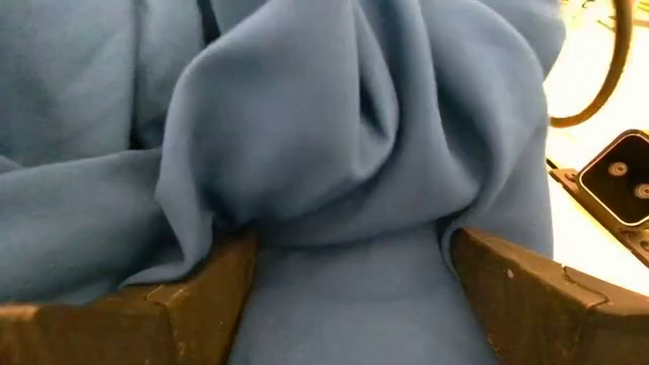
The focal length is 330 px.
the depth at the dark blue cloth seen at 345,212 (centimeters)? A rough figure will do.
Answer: Approx. 9 cm.
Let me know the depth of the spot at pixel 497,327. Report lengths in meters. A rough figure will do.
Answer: Approx. 0.08 m.
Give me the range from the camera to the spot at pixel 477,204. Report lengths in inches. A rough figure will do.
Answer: Approx. 4 in.
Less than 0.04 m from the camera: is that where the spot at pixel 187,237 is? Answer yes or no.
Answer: No.
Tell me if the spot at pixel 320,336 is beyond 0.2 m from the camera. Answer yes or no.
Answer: No.
